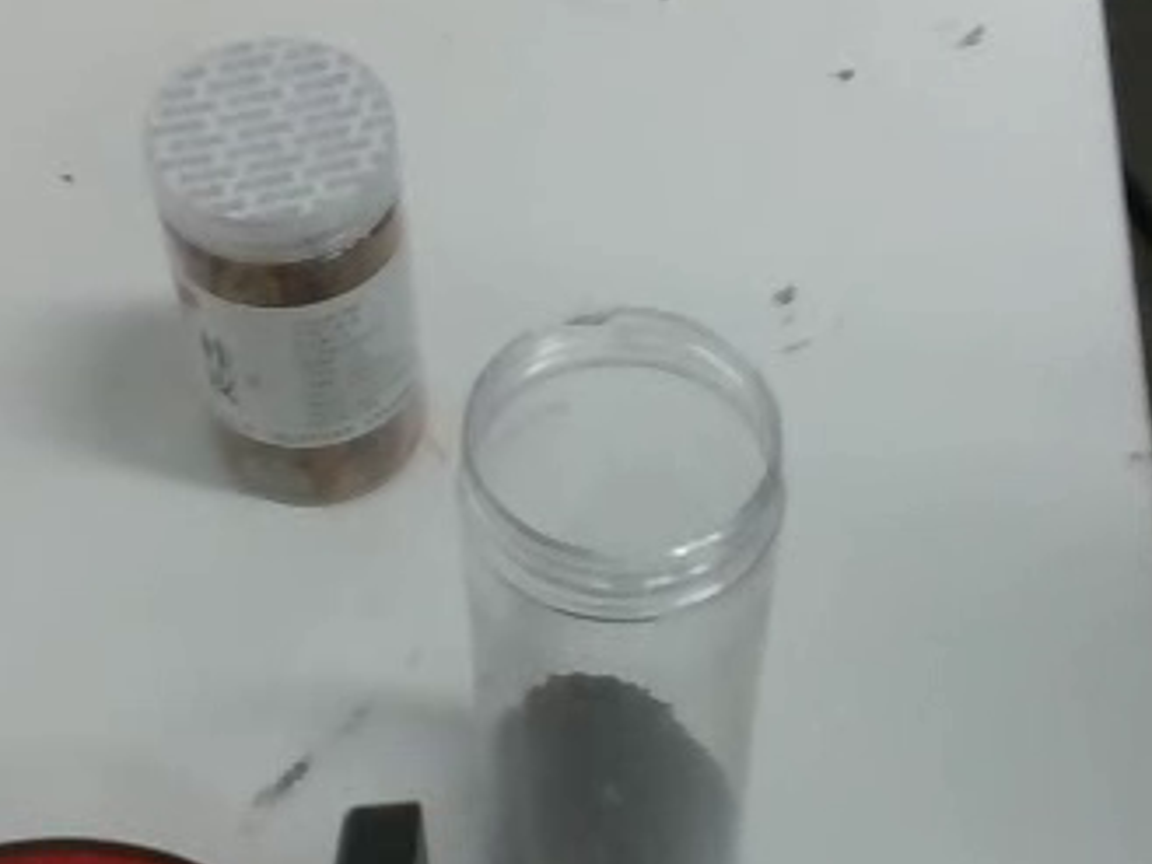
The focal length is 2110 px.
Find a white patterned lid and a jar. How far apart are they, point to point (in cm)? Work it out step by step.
White patterned lid: pixel (271, 138), depth ≈ 52.3 cm
Jar: pixel (621, 435), depth ≈ 39.7 cm
Difference in the image plane ≈ 11.6 cm
Depth difference = 52.3 − 39.7 = 12.6 cm
Straight-line distance = √(difference in the image plane² + depth difference²) = √(11.6² + 12.6²) = 17.1 cm
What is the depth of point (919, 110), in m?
0.69
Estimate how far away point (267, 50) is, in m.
0.54
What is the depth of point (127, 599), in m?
0.59
